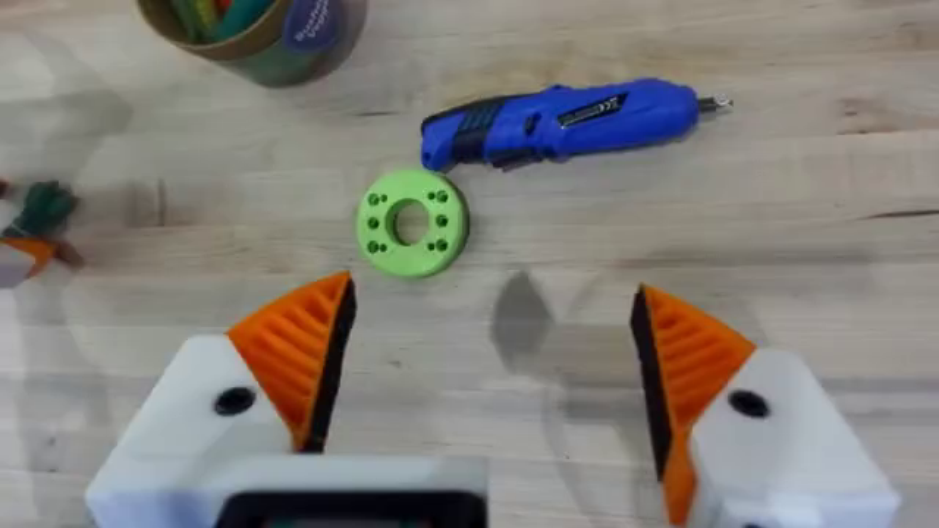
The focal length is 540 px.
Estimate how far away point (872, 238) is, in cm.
37.2
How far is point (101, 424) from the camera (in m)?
0.497
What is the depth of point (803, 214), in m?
0.382
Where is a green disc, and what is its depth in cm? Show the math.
Location: (408, 185)
Edge pixels: (357, 222), (465, 222)
Size in pixels = 465 - 357 = 108 px
Physical size ~ 8.9 cm
Depth = focal length * physical size / size in pixels = 540 * 8.9 / 108 = 44.5 cm
